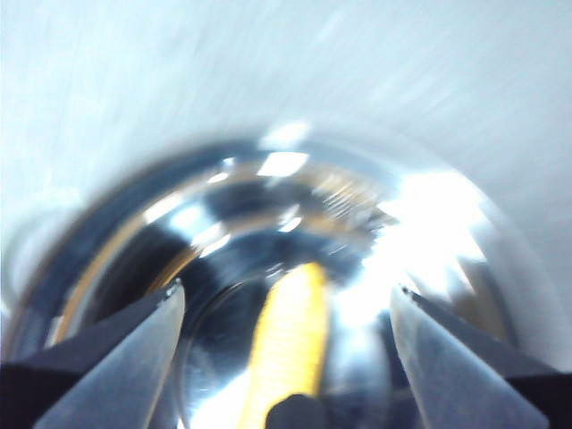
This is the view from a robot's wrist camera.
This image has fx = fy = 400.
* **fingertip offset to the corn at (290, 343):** Left: 0.2 cm, down: 9.5 cm and forward: 10.1 cm.
